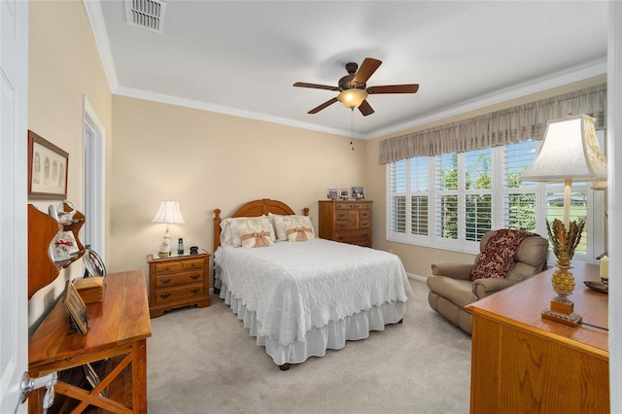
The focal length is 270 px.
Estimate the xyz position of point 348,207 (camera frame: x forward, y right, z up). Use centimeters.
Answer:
(484, 67, -1)

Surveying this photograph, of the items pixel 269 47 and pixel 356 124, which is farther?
pixel 356 124

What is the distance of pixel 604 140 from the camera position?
2.75 m

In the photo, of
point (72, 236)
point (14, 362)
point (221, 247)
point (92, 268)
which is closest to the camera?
point (14, 362)

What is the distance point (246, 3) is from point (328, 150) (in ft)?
11.0

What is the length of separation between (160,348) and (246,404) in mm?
1178

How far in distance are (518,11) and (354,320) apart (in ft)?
9.43

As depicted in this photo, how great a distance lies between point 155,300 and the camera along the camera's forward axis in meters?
3.23

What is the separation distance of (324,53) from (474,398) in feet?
9.07

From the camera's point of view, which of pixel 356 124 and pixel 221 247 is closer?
pixel 221 247

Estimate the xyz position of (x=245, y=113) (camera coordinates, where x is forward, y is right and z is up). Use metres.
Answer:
(4.24, -1.02, 1.46)

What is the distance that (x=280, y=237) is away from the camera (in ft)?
13.5

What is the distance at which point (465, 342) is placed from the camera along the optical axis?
2.62 meters

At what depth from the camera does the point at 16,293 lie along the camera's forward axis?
2.07 feet

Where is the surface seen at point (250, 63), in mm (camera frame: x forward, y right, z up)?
(2801, -625, 1475)

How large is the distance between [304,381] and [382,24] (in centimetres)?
287

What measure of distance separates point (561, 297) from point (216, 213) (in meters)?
3.76

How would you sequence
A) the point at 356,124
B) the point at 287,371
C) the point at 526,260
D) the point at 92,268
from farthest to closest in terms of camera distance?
1. the point at 356,124
2. the point at 526,260
3. the point at 287,371
4. the point at 92,268

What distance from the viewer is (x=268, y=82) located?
10.6ft

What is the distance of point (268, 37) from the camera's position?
236cm

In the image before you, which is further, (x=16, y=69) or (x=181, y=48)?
(x=181, y=48)

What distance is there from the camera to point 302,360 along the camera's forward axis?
7.46ft

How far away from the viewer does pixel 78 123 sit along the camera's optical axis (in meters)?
1.79
